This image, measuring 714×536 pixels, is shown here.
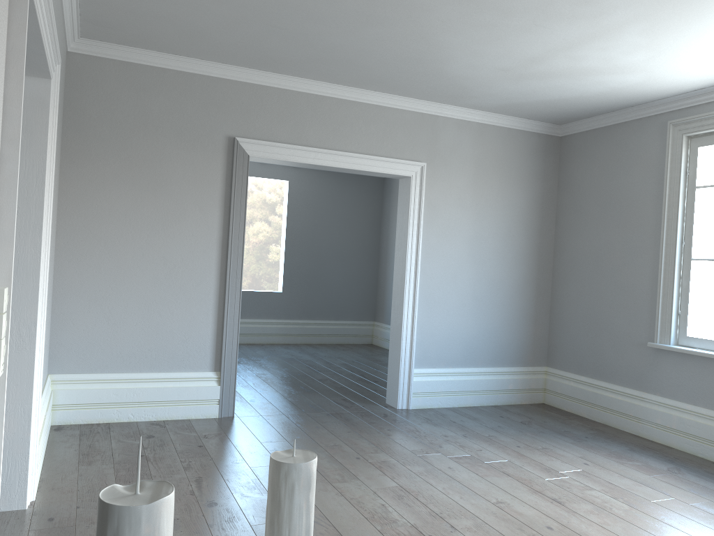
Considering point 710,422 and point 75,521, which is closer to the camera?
point 75,521

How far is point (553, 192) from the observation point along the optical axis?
20.2 feet

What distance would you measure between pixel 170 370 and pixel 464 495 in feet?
7.95

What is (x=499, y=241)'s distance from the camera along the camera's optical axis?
590 centimetres

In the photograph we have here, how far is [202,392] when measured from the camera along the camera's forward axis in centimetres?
478

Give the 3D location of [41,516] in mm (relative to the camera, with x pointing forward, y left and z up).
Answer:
(2900, 1480, -1185)

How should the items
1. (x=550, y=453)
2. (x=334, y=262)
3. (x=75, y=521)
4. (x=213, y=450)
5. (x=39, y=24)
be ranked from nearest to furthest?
(x=39, y=24) → (x=75, y=521) → (x=213, y=450) → (x=550, y=453) → (x=334, y=262)

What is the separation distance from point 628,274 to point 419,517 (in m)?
3.17

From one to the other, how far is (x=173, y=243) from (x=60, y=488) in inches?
77.9

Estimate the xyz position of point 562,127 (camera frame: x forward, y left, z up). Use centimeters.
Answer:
(606, -201, 134)

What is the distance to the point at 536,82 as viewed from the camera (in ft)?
15.5

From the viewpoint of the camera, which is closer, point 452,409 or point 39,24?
point 39,24

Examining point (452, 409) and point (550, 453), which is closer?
point (550, 453)

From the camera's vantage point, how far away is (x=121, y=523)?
22cm

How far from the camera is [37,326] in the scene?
9.75 ft

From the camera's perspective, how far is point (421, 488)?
11.7 ft

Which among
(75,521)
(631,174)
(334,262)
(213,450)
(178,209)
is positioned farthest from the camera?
(334,262)

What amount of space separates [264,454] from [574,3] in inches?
128

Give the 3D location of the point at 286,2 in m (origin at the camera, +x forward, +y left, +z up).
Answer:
(3.54, 0.40, 1.49)

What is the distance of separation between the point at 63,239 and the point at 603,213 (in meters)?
4.49

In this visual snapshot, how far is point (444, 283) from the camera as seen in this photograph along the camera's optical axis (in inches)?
223

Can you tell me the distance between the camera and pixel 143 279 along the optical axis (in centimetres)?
463

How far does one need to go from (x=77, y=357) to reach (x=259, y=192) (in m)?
7.27
